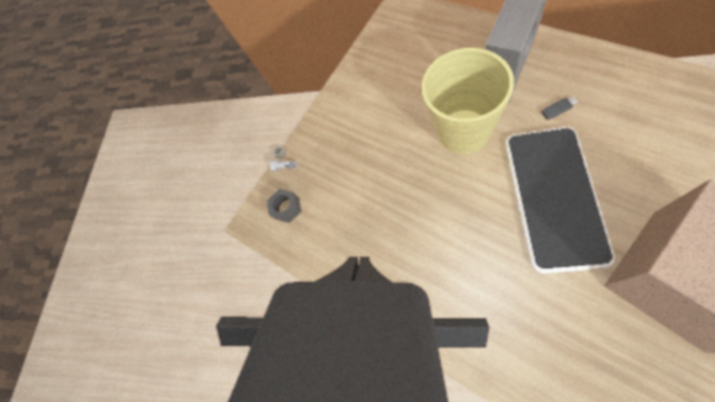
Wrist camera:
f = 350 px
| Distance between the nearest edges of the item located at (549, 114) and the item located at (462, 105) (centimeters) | 5.4 |
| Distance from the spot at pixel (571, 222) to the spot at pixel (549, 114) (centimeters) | 12.0 |
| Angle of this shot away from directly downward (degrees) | 25 |
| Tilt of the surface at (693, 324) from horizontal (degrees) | 90 |
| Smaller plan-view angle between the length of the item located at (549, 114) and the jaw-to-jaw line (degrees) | 26 |
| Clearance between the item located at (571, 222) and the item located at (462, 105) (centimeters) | 1.7 |
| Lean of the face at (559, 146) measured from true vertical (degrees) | 90 |
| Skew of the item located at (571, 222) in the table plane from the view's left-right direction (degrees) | 88 |
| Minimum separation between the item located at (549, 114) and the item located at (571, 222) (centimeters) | 1.4 |
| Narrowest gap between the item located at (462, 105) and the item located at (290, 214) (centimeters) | 16.9 |
